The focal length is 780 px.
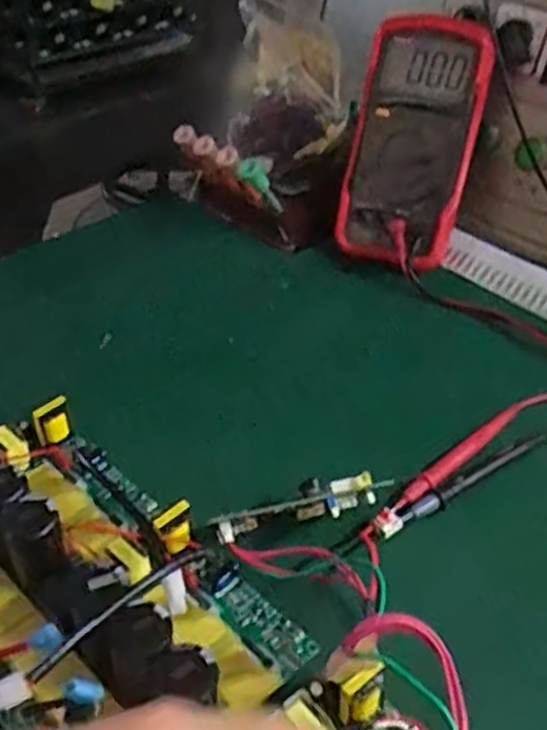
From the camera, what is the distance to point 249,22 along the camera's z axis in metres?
0.634

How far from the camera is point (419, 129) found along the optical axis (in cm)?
64.1

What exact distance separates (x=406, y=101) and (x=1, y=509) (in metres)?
0.442

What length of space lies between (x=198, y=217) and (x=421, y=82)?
0.253 metres

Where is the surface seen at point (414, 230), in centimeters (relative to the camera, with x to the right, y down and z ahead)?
(11.5, -11.0, 64.5)

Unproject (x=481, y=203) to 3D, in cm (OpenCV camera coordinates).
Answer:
(17.7, -13.8, 67.5)

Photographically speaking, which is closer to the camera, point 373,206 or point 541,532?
point 541,532

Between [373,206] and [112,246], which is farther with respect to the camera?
[112,246]

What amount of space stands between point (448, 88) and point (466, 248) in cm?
13.5

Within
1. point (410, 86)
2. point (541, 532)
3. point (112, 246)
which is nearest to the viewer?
point (541, 532)

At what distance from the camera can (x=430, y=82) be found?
0.624 meters

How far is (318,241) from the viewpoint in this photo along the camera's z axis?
718 mm

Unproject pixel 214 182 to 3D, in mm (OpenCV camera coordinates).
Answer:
(-56, -172, 736)

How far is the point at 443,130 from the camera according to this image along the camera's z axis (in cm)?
64.0

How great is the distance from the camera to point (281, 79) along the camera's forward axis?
2.166ft

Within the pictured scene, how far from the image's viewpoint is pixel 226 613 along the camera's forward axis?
41.8 centimetres

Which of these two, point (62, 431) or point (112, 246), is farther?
point (112, 246)

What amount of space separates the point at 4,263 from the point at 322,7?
1.262 feet

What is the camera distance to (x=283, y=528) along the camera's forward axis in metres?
0.470

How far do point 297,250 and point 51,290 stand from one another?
0.226m

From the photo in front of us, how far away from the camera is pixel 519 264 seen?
0.670 metres

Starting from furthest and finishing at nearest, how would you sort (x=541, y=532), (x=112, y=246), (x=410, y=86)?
(x=112, y=246)
(x=410, y=86)
(x=541, y=532)

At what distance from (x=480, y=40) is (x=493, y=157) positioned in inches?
3.77
